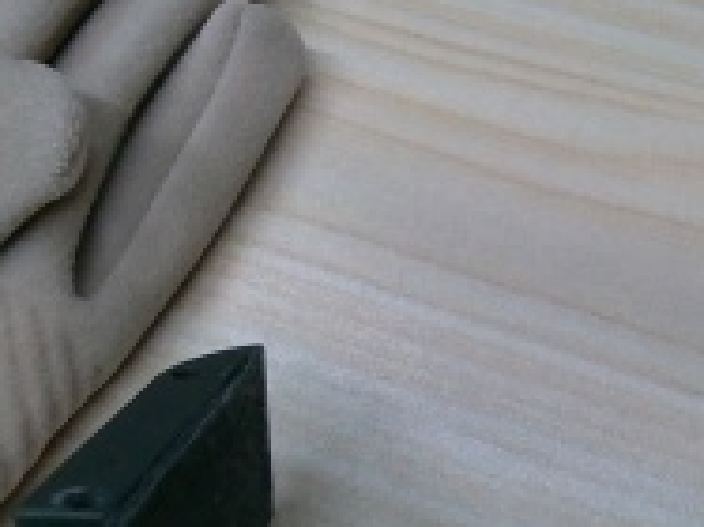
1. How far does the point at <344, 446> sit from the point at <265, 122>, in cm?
Around 5.4 centimeters
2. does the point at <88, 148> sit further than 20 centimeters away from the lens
Nope
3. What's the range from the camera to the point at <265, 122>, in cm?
Around 13.5 centimeters
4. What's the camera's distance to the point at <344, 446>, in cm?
Around 11.0 centimeters
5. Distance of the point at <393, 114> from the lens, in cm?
Around 13.8 centimeters
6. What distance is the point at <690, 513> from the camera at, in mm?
Around 97 millimeters
